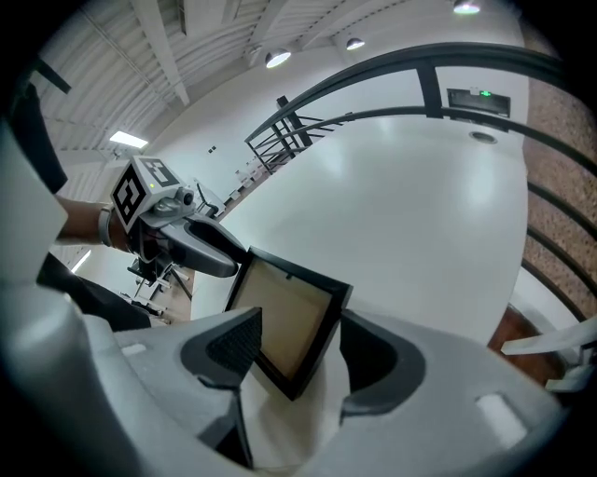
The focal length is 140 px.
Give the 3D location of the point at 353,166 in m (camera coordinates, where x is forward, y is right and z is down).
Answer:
(0.272, 0.115, -0.160)

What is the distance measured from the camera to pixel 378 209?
0.18 m

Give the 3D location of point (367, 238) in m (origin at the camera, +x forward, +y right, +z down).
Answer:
(0.163, 0.084, -0.003)

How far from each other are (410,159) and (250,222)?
1.233 ft

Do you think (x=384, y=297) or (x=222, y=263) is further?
(x=222, y=263)

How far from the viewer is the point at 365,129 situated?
0.38m

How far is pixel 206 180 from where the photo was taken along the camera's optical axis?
2884 mm

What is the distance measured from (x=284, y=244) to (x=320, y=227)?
65 millimetres

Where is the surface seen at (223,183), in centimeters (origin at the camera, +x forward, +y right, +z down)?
(309.1, -185.9, -141.7)

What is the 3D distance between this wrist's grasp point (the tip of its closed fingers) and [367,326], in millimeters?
63

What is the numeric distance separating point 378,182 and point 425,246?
0.449 feet

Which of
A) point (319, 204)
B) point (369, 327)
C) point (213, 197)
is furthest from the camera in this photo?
point (213, 197)

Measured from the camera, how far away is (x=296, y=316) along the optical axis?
0.11 meters

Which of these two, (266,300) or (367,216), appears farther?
(367,216)

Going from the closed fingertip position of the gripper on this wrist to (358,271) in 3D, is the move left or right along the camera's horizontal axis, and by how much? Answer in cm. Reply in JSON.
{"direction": "right", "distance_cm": 7.2}

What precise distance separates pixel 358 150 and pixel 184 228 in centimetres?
39.7

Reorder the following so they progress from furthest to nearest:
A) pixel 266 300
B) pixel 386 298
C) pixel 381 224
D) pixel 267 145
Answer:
1. pixel 267 145
2. pixel 381 224
3. pixel 266 300
4. pixel 386 298

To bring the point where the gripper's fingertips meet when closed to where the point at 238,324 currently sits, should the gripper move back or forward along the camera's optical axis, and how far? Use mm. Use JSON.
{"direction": "back", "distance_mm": 44}

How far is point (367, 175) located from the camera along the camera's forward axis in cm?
23.1

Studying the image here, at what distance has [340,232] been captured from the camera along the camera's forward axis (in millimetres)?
190

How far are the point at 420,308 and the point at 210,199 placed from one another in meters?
3.59

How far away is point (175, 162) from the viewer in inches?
93.60

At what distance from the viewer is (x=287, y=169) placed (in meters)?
0.46

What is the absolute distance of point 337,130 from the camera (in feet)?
1.60

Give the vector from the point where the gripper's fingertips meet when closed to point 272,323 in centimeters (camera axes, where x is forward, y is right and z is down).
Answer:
(2.9, -2.1, 3.5)

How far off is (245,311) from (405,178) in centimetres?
26.7

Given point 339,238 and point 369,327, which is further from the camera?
point 339,238
